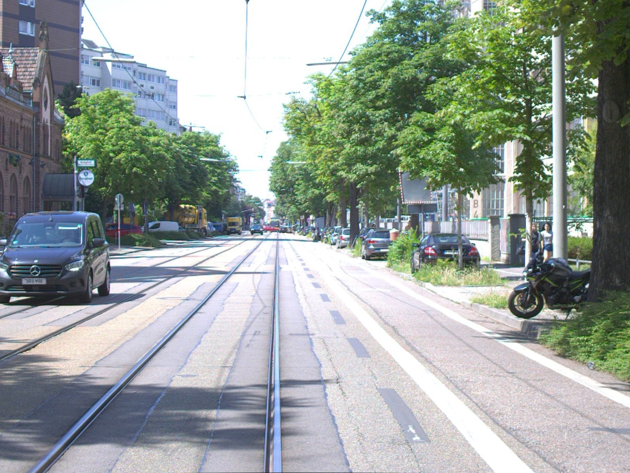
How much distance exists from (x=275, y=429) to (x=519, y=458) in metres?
2.06

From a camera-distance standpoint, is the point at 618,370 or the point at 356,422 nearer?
the point at 356,422

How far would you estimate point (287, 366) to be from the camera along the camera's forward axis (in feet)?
49.8

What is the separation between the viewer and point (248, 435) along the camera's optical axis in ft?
32.8

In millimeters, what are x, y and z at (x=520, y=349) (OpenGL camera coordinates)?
(2781, -1515, -18325)

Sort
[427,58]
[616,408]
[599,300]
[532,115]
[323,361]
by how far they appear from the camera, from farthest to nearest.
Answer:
[427,58] > [532,115] > [599,300] > [323,361] > [616,408]

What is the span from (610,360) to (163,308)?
36.3 feet

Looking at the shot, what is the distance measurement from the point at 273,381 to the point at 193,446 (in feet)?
13.1

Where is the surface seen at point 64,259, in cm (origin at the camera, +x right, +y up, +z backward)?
(-483, -45, -2594)

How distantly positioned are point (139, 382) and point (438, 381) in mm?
3020

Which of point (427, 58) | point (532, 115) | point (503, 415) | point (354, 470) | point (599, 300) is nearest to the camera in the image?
point (354, 470)

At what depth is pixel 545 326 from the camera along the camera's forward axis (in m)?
21.2

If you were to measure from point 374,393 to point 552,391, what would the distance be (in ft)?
6.51

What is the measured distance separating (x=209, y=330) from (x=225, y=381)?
6.69 m

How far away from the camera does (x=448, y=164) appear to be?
124 feet

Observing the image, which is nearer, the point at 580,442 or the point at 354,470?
the point at 354,470

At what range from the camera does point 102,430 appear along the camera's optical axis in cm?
1013

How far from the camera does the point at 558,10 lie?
75.4ft

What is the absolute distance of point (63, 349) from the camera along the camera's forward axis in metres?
16.5

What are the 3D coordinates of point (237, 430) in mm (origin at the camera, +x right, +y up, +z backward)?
(-594, -1468, -10295)

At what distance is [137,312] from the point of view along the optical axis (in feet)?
77.6

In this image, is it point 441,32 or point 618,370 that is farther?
point 441,32

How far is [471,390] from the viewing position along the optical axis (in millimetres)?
12995
